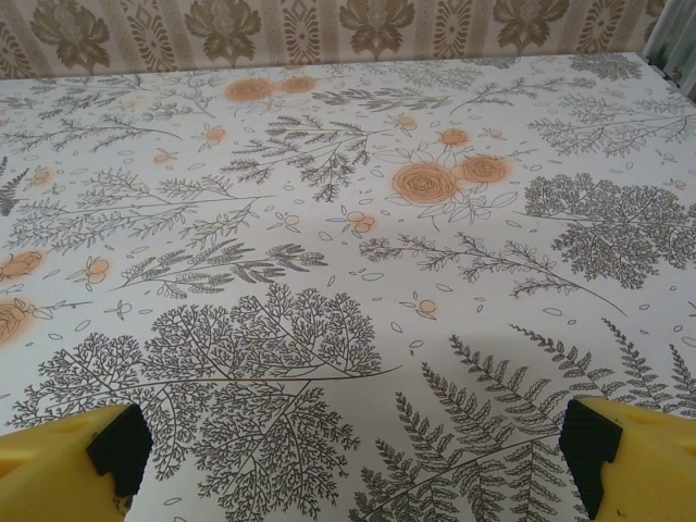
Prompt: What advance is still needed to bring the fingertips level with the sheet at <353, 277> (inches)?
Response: Approx. 4.9 inches

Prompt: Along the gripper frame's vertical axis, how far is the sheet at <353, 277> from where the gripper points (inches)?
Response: 1.1 inches down

